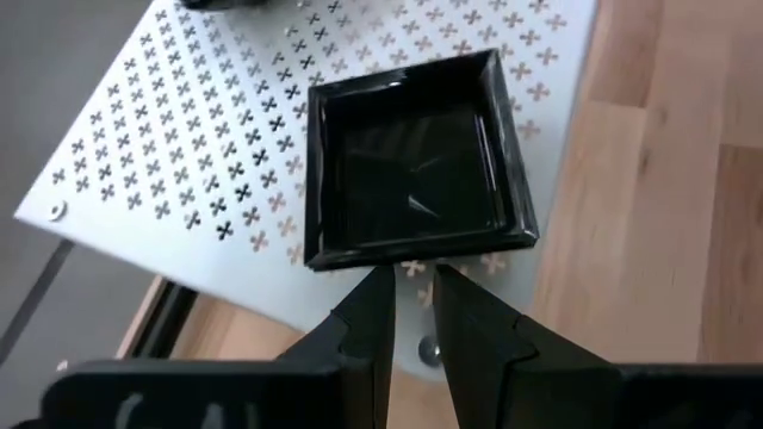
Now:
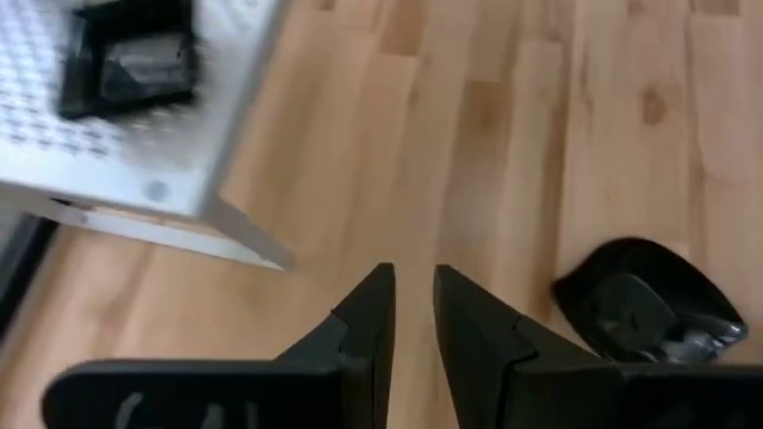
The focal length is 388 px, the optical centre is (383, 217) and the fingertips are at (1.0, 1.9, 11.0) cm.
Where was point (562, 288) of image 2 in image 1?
out of view
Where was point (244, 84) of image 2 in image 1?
[552, 193]
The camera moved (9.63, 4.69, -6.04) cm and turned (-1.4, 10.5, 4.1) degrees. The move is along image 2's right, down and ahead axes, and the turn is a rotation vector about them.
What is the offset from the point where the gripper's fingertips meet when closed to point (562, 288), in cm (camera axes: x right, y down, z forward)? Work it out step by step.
Match in image 1: out of view, so can't triangulate
Depth by eye ≈ 25.3 cm
Right of the camera = (x − centre x) × depth / focal length = (562 − 383) × 25.3 / 388 = 11.7 cm
Down from the camera = (y − centre y) × depth / focal length = (288 − 217) × 25.3 / 388 = 4.6 cm
Offset = (right, down, depth) − fingertips = (11.7, 4.6, 25.3) − (1.0, 1.9, 11.0) = (10.7, 2.7, 14.3) cm
If I closed now, would that point be between the fingertips? no
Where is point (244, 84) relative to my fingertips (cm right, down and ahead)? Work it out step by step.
Match in image 1: (552, 193)
Lens distortion: small
Without the rotation = (552, 193) rotated by (1.4, -10.5, -4.1) degrees = (471, 176)
Parallax in x = 471 − 244 = 227 px
Pixels from centre = 471 − 383 = 88 px
Depth = (focal length × move right − pixels from centre × move ahead) / parallax = (388 × 9.63 − 88 × (-6.04)) / 227 = (3736.44 − (-531.52)) / 227 = 4267.96 / 227 = 18.8 cm
Right of the camera = (x − centre x) × depth / focal length = (244 − 383) × 18.8 / 388 = -6.7 cm
Down from the camera = (y − centre y) × depth / focal length = (84 − 217) × 18.8 / 388 = -6.4 cm
Offset = (right, down, depth) − fingertips = (-6.7, -6.4, 18.8) − (1.0, 1.9, 11.0) = (-7.7, -8.3, 7.8) cm
If I closed now, would that point be between the fingertips? no
